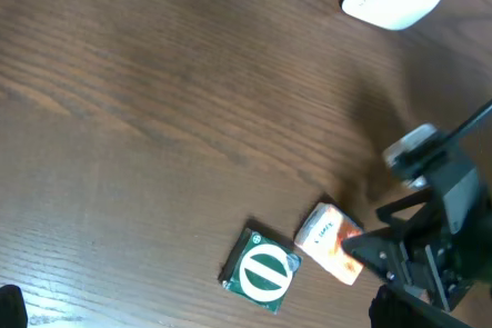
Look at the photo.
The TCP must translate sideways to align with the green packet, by 2.6 inches to the right.
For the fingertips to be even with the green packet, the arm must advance 8.3 inches.
